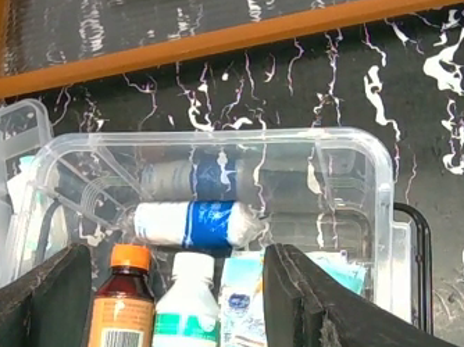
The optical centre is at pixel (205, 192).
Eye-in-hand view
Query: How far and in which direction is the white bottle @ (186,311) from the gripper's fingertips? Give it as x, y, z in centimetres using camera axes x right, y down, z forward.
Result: [-0.4, 6.2, 21.4]
